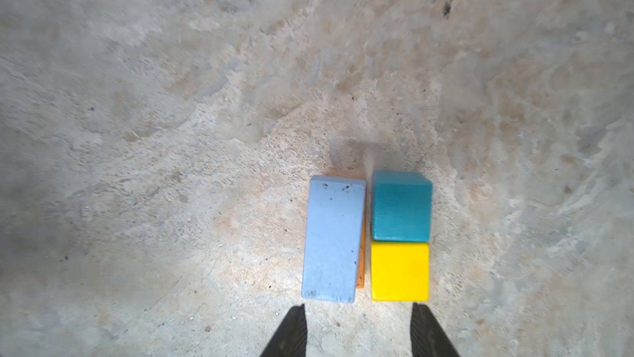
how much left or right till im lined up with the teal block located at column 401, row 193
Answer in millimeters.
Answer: right: 24 millimeters
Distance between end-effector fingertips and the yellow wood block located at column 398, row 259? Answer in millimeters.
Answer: 60 millimeters
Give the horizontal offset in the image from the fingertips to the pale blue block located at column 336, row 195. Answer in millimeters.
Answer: left: 9 millimeters
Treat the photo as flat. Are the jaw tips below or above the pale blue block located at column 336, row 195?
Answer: below
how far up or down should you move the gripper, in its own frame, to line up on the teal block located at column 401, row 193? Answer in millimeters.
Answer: up: 7 millimeters
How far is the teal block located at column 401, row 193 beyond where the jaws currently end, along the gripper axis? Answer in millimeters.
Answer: 61 millimeters
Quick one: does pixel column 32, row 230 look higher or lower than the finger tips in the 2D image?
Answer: higher
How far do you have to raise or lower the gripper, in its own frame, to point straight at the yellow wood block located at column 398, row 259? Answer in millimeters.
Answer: down: 23 millimeters
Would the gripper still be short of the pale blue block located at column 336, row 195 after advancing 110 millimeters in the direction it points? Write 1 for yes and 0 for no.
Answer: 0
